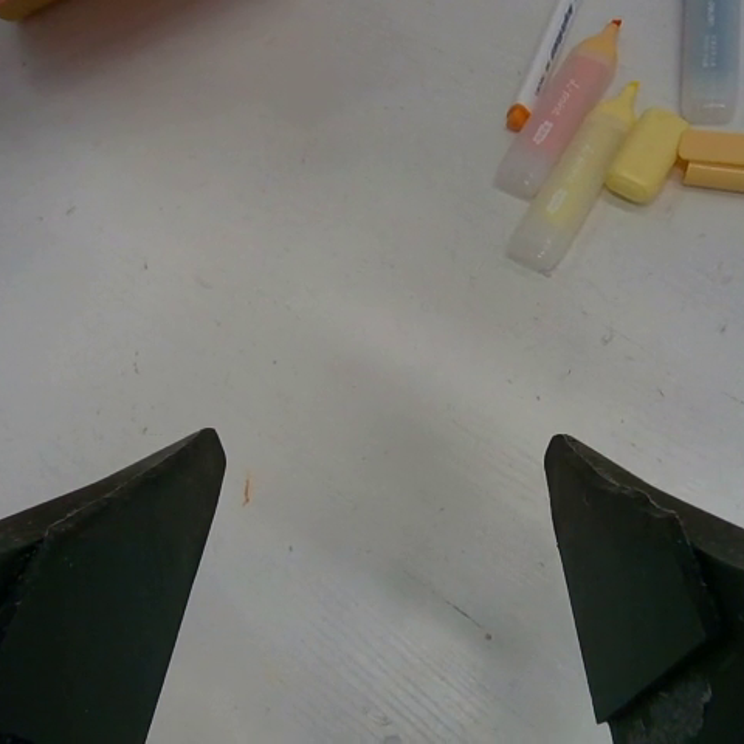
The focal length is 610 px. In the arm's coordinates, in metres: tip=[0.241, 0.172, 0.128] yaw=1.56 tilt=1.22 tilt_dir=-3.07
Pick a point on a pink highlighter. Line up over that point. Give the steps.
Pink highlighter: pixel (578, 86)
Going straight down, the gripper lands at: (447, 505)
Offset right in the image: about 0.068 m
Offset up in the image: about 0.191 m
Image right, in the arm's axes = (cos(yaw), sin(yaw)) = (cos(1.56), sin(1.56)) = (0.011, 1.000)
Image up, in the arm's axes = (-sin(yaw), cos(yaw)) = (-1.000, 0.011)
Move = offset right * image right + offset up * image up = 0.068 * (0.011, 1.000) + 0.191 * (-1.000, 0.011) = (-0.190, 0.070) m
Target = tip + move = (0.241, 0.172) + (-0.190, 0.070) = (0.051, 0.242) m
Distance to move = sqrt((-0.190)^2 + 0.070^2) = 0.202 m
Lined up to begin with (within 0.02 m)? 0.202 >= 0.02, so no
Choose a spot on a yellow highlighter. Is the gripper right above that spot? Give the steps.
Yellow highlighter: pixel (540, 244)
Going straight down, the gripper lands at: (447, 505)
Offset right in the image: about 0.045 m
Offset up in the image: about 0.111 m
Image right, in the arm's axes = (cos(yaw), sin(yaw)) = (cos(1.56), sin(1.56)) = (0.011, 1.000)
Image up, in the arm's axes = (-sin(yaw), cos(yaw)) = (-1.000, 0.011)
Move = offset right * image right + offset up * image up = 0.045 * (0.011, 1.000) + 0.111 * (-1.000, 0.011) = (-0.111, 0.046) m
Target = tip + move = (0.241, 0.172) + (-0.111, 0.046) = (0.130, 0.218) m
Distance to move = sqrt((-0.111)^2 + 0.046^2) = 0.120 m
Lined up (within 0.02 m)? 0.120 >= 0.02, so no
